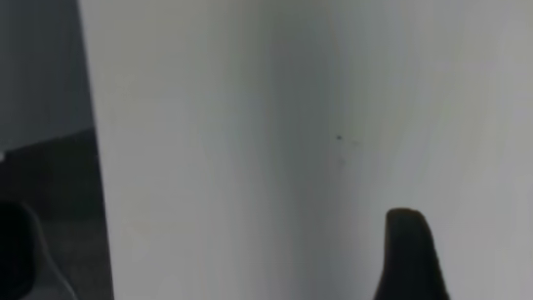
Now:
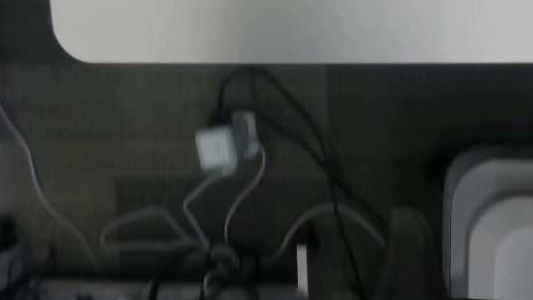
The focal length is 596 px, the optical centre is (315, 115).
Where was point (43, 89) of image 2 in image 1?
[82, 254]
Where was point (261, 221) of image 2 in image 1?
out of view
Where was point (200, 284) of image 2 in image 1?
out of view
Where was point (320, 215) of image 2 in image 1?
out of view
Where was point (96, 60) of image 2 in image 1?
out of view
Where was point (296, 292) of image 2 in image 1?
out of view
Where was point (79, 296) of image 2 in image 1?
out of view
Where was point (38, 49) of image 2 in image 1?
[77, 217]
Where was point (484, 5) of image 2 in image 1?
out of view
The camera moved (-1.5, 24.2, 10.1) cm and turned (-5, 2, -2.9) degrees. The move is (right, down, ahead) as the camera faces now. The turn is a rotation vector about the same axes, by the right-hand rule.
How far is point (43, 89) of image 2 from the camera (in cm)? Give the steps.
Match in image 1: (82, 254)
Lens distortion: small
With the camera's turn undone = (82, 254) rotated by (5, -2, 2.9) degrees = (56, 189)
Parallax in y = 189 - 89 = 100 px
Pixels from centre = 189 - 115 = 74 px
Depth = (focal length * move down - pixels from centre * move ahead) / parallax = (596 * 24.2 - 74 * 10.1) / 100 = (14423.2 - 747.4) / 100 = 13675.8 / 100 = 136.8 cm
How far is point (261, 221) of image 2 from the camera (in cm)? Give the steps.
Match in image 1: out of view, so can't triangulate
Depth by eye ~ 137.4 cm
